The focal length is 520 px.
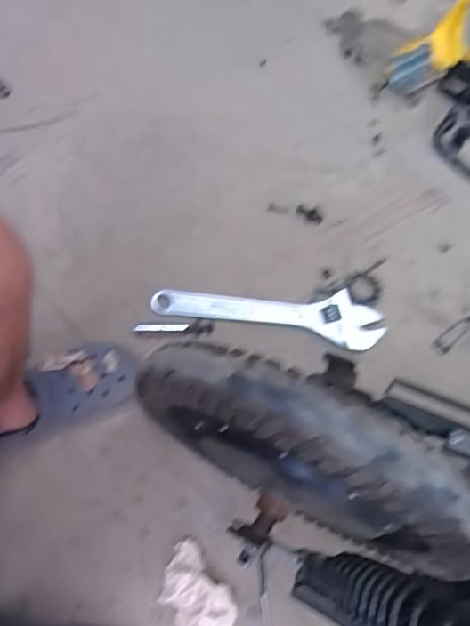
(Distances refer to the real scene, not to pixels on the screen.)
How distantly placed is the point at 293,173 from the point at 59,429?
565mm

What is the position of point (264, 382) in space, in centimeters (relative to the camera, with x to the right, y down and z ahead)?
(2.2, 5.4, 39.5)

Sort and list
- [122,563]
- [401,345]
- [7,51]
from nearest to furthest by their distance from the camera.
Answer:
[122,563] → [401,345] → [7,51]

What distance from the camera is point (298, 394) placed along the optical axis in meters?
0.385

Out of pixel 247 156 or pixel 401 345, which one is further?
pixel 247 156

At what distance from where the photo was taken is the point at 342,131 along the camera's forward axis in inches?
37.56

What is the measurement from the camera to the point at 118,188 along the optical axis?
0.858 metres

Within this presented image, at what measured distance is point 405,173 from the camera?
3.101ft

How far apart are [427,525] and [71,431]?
0.489 m

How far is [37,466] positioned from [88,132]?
545 mm

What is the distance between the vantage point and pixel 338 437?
1.207 ft

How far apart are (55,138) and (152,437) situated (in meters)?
0.518

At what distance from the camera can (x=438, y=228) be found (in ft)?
2.965

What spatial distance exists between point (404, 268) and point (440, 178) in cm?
18.9

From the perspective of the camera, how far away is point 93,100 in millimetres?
889

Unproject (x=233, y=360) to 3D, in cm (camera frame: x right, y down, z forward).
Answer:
(-0.2, 3.9, 41.6)

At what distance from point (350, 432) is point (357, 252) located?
1.802 ft

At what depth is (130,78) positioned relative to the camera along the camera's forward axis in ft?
3.023

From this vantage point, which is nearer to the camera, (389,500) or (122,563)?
(389,500)

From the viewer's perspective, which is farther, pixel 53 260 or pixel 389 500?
pixel 53 260

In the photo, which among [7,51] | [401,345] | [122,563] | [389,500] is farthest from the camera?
[7,51]

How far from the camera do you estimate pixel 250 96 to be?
3.163ft

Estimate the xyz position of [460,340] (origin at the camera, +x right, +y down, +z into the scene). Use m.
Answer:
(0.352, 0.047, 0.848)
